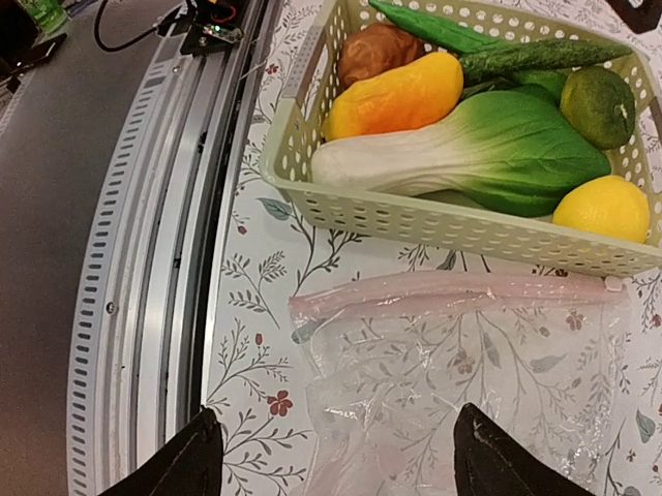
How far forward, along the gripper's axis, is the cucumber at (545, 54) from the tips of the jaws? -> 19.8 centimeters
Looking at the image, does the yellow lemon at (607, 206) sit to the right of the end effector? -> Yes
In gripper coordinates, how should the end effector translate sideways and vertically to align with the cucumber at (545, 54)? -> 17.0 centimeters right and 13.3 centimeters up
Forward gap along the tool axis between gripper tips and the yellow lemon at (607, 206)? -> 11.4 centimeters
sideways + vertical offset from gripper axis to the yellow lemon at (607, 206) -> 18.1 centimeters right and 3.3 centimeters up
